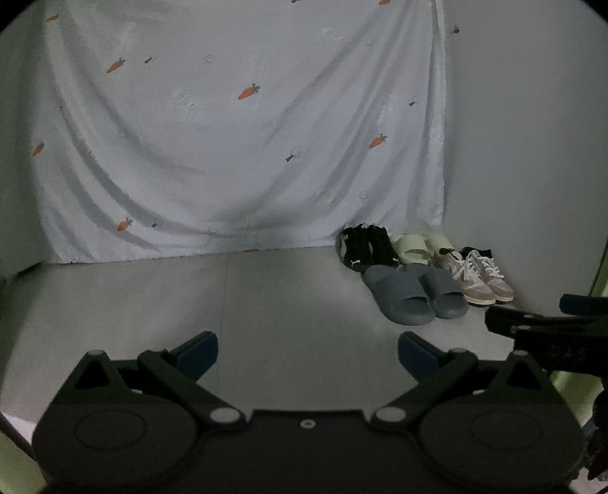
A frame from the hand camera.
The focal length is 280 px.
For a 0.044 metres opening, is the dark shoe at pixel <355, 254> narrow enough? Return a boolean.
False
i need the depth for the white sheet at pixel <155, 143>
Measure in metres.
0.728 metres
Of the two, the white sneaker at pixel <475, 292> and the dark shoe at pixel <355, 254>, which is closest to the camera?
The white sneaker
